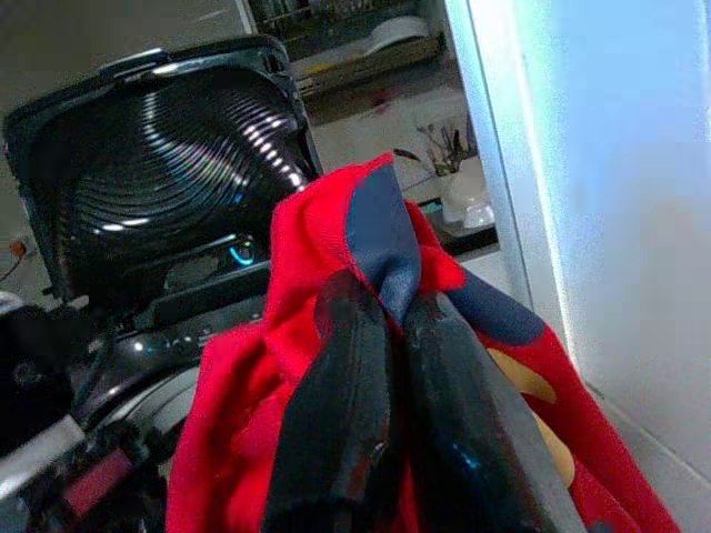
Input: Tell me the distance from the viewpoint to the surface at <637, 416>. Use centimetres. Format: JSON
Output: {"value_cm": 25.0}
Input: Tell me the distance from the viewpoint to the surface at <619, 449>. Use centimetres. Format: JSON
Output: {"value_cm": 10.3}
Input: Tell me the distance from the viewpoint to the surface at <549, 235>. Use centimetres. Format: JSON
Output: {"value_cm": 26.2}
Input: Tell me the distance from the viewpoint to the surface at <509, 129>. Use centimetres. Format: JSON
Output: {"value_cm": 26.3}
Input: Tell me the distance from the viewpoint to the surface at <262, 187>. Use centimetres. Format: JSON
Output: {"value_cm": 69.8}
